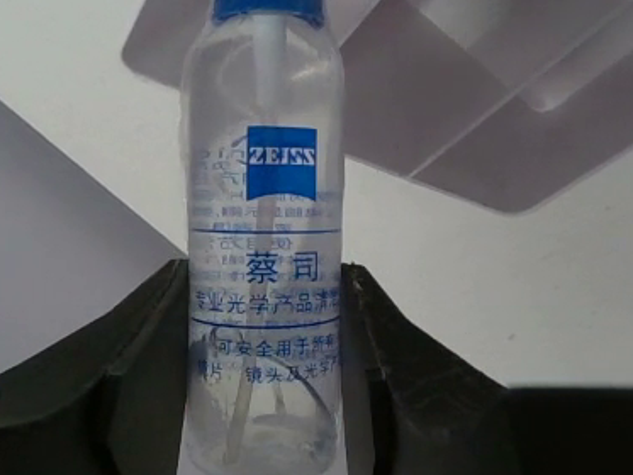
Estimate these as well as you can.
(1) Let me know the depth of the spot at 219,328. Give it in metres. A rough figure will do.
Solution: 0.13 m.
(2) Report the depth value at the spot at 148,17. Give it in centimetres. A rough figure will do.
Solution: 18 cm.
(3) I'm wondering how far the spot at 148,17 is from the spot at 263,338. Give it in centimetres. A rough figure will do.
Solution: 10 cm.
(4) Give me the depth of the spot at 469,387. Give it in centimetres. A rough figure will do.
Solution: 8 cm.
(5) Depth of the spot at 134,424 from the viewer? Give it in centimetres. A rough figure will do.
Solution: 9 cm.
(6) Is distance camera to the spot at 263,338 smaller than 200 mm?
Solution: Yes.
